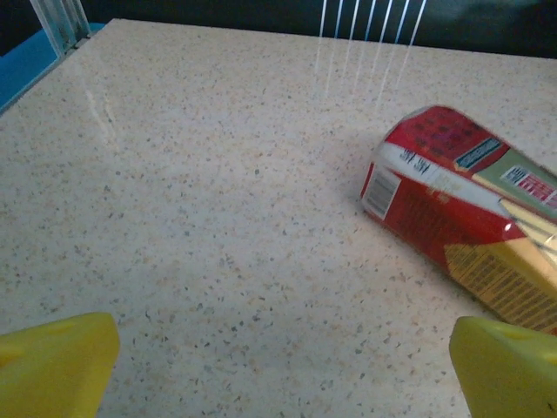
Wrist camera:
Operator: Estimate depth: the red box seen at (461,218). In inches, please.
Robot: 6.2 inches
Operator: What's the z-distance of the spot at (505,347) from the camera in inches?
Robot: 2.8 inches
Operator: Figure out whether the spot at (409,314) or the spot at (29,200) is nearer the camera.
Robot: the spot at (409,314)
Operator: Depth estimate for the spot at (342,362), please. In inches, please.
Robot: 6.4 inches
